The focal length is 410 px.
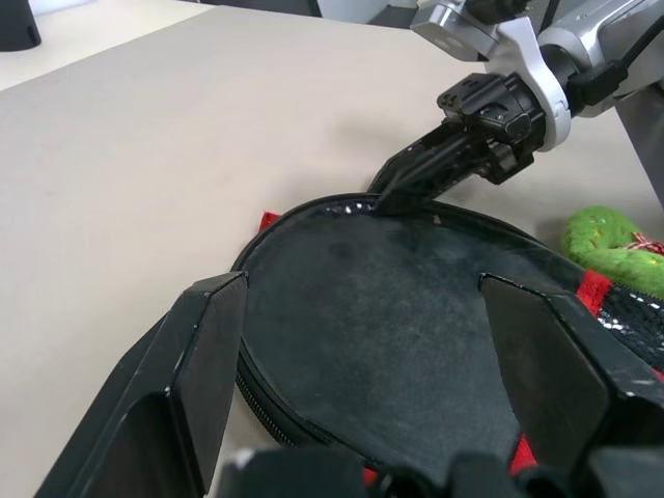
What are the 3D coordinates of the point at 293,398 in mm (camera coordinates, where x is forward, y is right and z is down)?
(169, -16, 61)

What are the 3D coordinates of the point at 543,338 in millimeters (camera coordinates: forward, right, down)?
(74, 39, 16)

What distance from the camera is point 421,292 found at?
218 mm

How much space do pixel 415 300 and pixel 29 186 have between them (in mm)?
269

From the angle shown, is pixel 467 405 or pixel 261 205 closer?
pixel 467 405

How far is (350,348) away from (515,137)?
0.462 feet

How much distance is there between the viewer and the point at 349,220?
25.2 cm

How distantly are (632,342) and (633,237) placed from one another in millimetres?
76

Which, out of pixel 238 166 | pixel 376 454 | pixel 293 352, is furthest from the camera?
pixel 238 166

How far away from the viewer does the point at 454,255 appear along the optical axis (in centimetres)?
23.6

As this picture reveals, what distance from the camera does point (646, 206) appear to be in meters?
0.29

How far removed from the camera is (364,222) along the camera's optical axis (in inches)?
9.93

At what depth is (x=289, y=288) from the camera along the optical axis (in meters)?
0.21

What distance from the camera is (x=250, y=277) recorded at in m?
0.21

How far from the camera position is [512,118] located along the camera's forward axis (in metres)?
0.21

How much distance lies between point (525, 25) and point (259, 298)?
0.19 metres

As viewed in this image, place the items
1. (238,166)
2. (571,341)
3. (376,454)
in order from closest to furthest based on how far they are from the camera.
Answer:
(571,341), (376,454), (238,166)

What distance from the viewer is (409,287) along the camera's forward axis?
220 millimetres

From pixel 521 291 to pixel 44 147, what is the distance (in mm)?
364

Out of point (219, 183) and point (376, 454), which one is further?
point (219, 183)

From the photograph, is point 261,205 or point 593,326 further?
point 261,205

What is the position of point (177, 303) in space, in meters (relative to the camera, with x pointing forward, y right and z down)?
(0.075, -0.028, 0.009)
